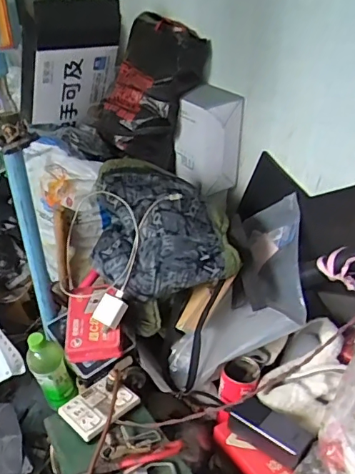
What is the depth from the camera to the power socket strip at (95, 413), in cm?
84.6
